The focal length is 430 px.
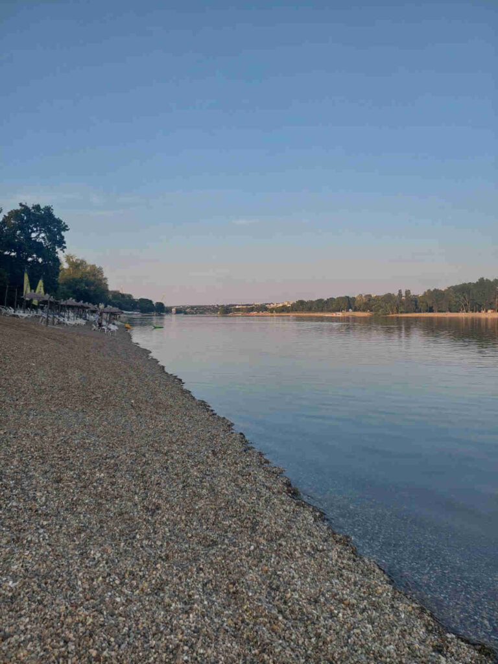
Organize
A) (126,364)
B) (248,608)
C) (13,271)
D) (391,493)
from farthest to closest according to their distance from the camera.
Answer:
(13,271), (126,364), (391,493), (248,608)

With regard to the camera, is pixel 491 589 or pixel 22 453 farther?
pixel 22 453

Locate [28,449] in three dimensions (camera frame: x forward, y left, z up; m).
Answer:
(10.67, 5.52, -2.95)

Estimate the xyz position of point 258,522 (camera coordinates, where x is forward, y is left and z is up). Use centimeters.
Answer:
(838, -19, -375)

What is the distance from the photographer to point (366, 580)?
22.4 ft

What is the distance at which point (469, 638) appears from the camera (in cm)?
589

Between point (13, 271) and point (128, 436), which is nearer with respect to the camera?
point (128, 436)

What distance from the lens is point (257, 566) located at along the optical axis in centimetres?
678

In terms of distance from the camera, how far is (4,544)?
649cm

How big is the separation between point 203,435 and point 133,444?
2.96 metres

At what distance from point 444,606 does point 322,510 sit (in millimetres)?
3625

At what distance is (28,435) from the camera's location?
11.8 m

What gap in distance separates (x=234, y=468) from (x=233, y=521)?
334 cm

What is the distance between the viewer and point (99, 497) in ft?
28.5

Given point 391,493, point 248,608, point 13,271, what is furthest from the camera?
point 13,271

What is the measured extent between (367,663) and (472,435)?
14.4 metres

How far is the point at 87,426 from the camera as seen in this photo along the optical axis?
13664 millimetres

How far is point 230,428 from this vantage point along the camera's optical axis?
1708 centimetres

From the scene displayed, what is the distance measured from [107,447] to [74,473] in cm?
216

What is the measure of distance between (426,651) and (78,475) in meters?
7.44

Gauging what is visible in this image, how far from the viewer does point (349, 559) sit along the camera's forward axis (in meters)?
7.48

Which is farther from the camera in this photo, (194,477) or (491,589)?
(194,477)

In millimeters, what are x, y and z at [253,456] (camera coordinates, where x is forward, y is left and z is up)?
(13344, -152, -3912)
